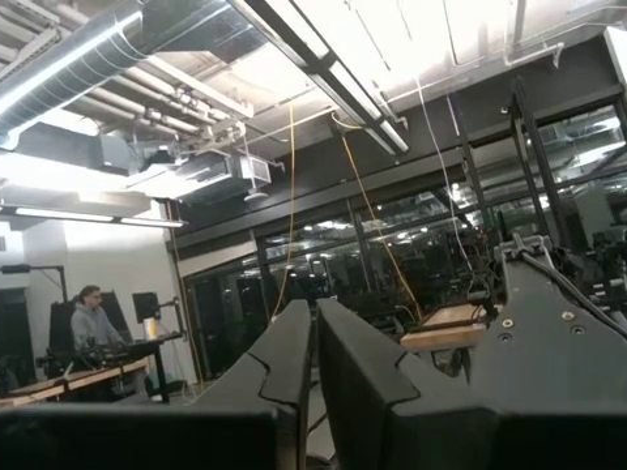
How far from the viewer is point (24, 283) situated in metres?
3.914

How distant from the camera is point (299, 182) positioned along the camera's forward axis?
16.050ft

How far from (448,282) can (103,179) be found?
10.898 feet

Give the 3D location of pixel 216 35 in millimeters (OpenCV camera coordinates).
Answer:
(-530, -1078, 2251)

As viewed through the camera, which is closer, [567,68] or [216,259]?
[567,68]

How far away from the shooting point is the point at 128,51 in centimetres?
225.1

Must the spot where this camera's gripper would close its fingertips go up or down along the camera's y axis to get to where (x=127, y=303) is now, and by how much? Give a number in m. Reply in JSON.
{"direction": "down", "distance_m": 0.708}

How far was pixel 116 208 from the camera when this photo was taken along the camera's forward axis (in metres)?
4.685

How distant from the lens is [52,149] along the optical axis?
328.1 cm

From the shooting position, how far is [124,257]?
481.9cm

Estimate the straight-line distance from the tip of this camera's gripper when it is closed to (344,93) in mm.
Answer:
2782

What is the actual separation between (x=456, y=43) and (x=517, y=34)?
1.624ft

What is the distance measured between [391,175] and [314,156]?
92.5 cm

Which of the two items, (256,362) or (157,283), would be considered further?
(157,283)

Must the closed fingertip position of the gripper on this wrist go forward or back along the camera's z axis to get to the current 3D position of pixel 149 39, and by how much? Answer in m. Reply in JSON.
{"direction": "forward", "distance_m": 2.070}

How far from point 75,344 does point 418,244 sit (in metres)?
3.372

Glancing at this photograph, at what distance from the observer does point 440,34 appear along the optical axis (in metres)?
3.378

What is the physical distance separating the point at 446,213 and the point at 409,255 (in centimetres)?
53.5

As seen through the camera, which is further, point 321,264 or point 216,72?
point 321,264

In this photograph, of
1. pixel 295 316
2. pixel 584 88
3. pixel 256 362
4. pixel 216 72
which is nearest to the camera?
pixel 256 362

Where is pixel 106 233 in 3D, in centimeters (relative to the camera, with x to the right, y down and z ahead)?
(-242.6, -2.4, 475.0)

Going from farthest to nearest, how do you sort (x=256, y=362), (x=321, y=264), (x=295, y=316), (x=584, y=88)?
1. (x=321, y=264)
2. (x=584, y=88)
3. (x=295, y=316)
4. (x=256, y=362)

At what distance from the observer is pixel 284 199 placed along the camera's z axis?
194.59 inches

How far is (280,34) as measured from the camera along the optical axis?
200.7 cm

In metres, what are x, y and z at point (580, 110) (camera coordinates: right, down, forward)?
(2.298, -1.079, 3.851)

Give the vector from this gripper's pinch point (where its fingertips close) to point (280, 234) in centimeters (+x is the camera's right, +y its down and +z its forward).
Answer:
(-39.9, -2.7, 480.2)

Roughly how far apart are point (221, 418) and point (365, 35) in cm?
352.4
